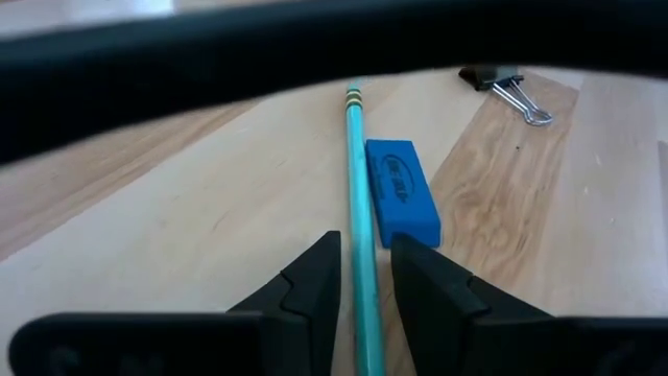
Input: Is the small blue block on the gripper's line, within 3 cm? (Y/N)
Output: Y.
